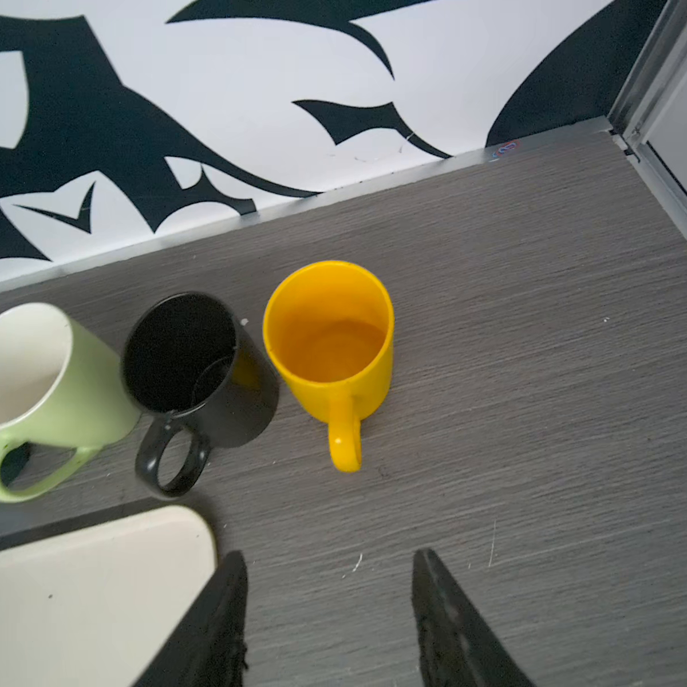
Query: Sweeping your eyes right to left across the picture, which one do you see second, the handle at column 165, row 427 or the yellow mug at column 317, row 296?
Result: the handle
Query: In a mirror-image copy of this photo, is the handle at column 165, row 427 to the right or left of the yellow mug at column 317, row 296?
Result: right
Query: Starting a slow upward pan at the bottom of the picture, which would a viewer see before the other: the handle at column 165, row 427 or the yellow mug at column 317, row 296?
Result: the handle
